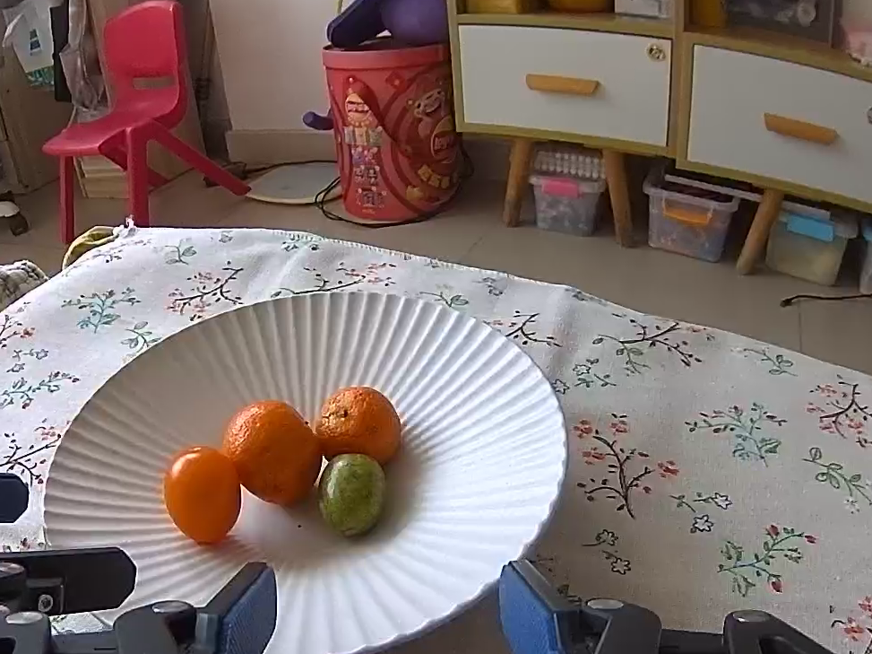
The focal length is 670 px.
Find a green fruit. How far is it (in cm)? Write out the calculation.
Position in the image: (349, 489)
Opposite edges: (352, 454), (352, 536)
Size in the image = 536 − 454 = 82 px
Real size ≈ 3.2 cm
Distance = focal length × real size ÷ size in the image = 670 × 3.2 ÷ 82 = 26.1 cm
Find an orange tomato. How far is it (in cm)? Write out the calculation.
Position in the image: (201, 492)
Opposite edges: (202, 447), (202, 543)
Size in the image = 543 − 447 = 96 px
Real size ≈ 3.8 cm
Distance = focal length × real size ÷ size in the image = 670 × 3.8 ÷ 96 = 26.5 cm
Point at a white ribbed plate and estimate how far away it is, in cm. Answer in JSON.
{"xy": [474, 481], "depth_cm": 25.6}
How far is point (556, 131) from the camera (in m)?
1.026
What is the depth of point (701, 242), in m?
1.060
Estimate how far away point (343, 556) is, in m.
0.251
